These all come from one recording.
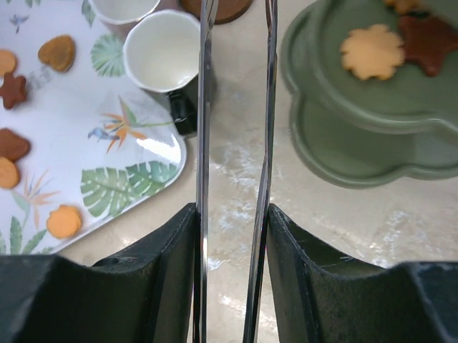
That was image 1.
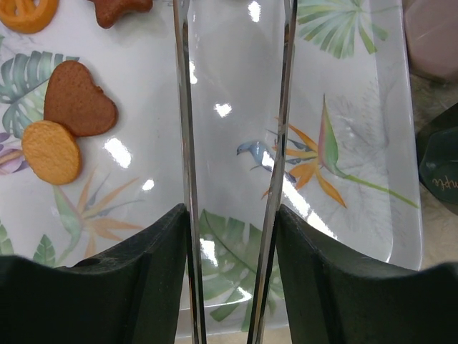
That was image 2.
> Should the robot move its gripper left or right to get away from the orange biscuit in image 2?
right
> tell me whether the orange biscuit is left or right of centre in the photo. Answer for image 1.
left
